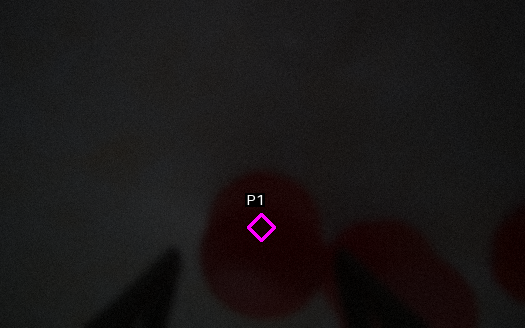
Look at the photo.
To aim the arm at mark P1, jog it 0.2 cm to the right and 2.3 cm up.
